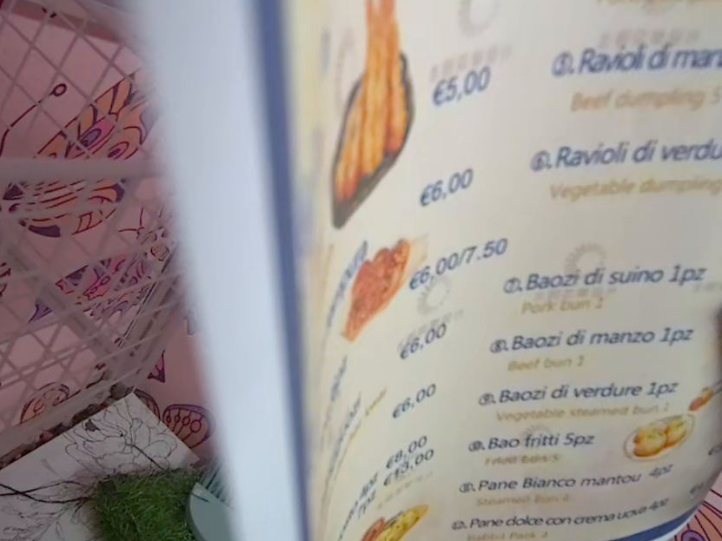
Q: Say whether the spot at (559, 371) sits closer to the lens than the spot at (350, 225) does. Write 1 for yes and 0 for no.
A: 0
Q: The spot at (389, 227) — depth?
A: 4.3 in
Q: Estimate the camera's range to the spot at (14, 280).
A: 15.9 in
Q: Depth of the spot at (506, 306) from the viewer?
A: 5.6 in
